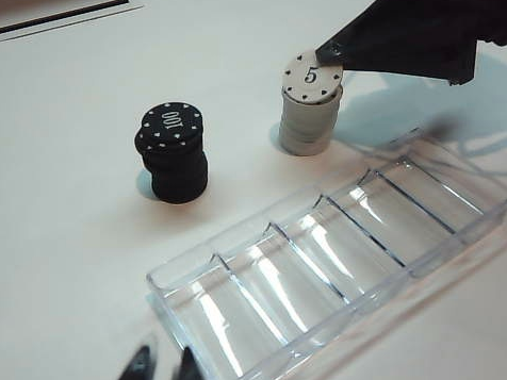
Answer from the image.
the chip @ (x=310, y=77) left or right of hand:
right
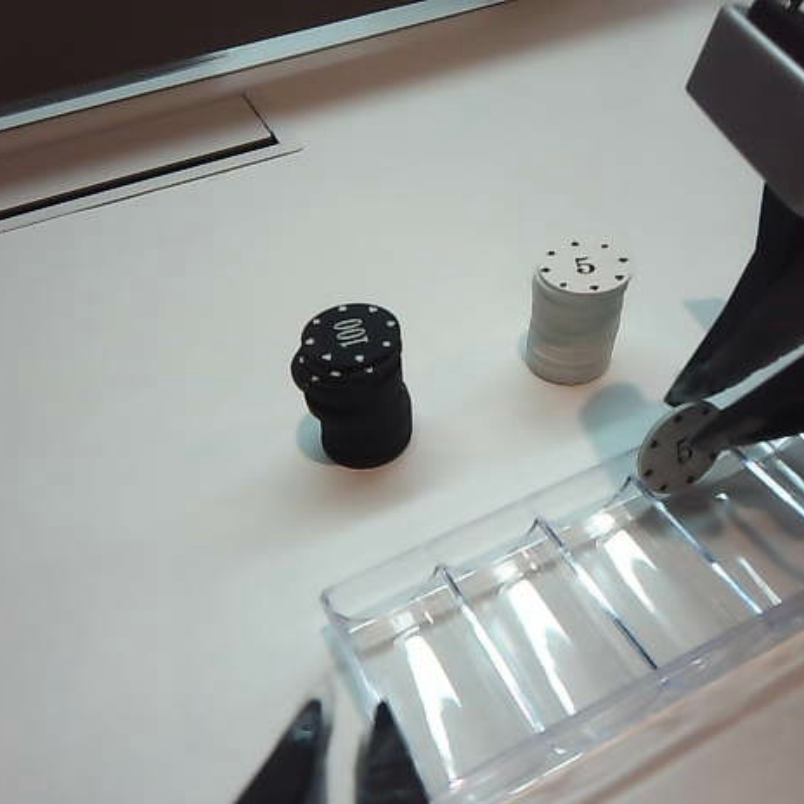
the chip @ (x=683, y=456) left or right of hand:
right
